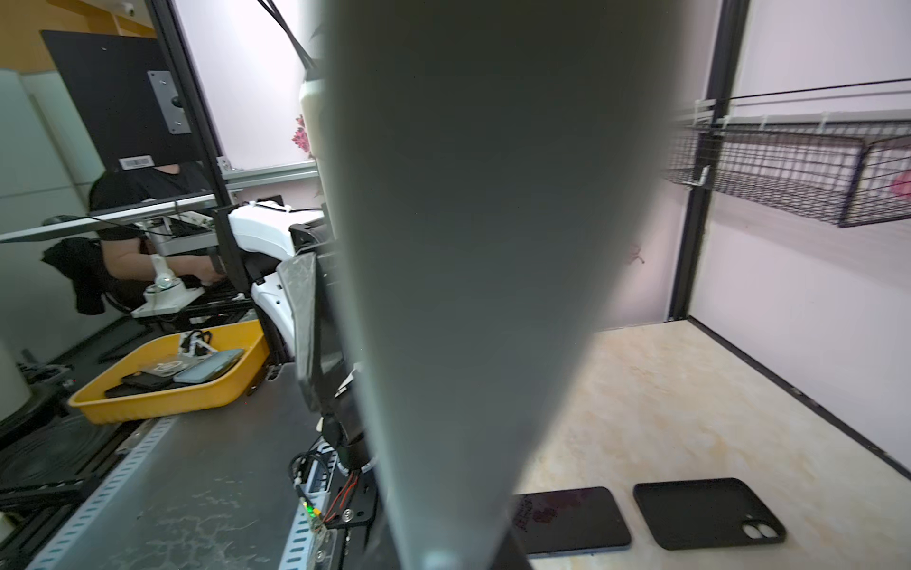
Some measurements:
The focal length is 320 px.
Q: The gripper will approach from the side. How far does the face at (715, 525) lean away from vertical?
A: approx. 89°
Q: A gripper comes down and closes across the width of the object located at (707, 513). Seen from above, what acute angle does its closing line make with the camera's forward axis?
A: approx. 2°
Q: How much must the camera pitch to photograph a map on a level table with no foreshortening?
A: approx. 65°
